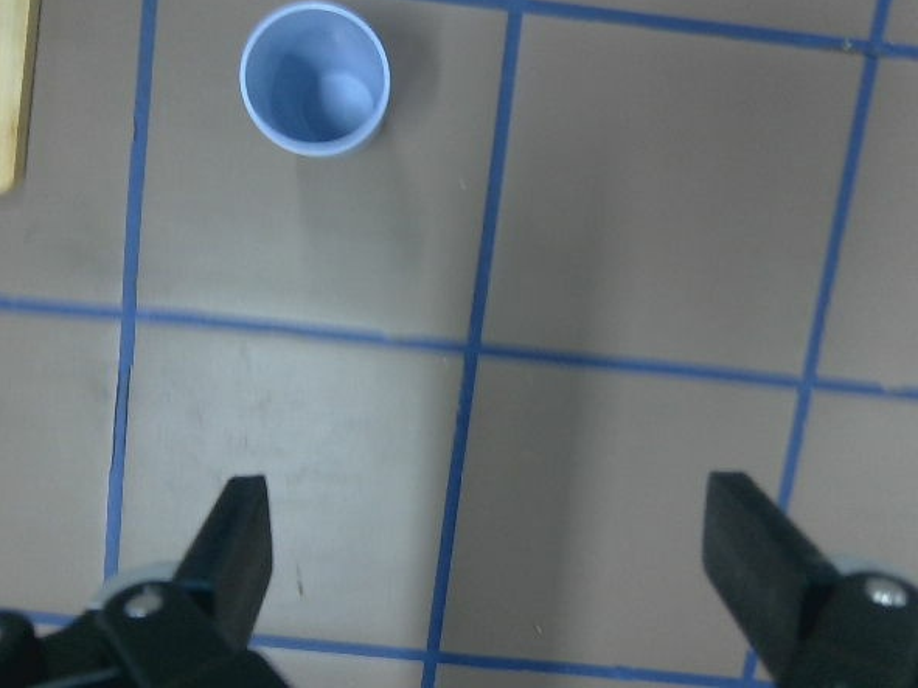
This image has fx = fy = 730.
The gripper's remaining advance to be level with the cup is 0.34m.
To line the gripper up with the cup, it should move 0.10m to the left and 0.13m up.
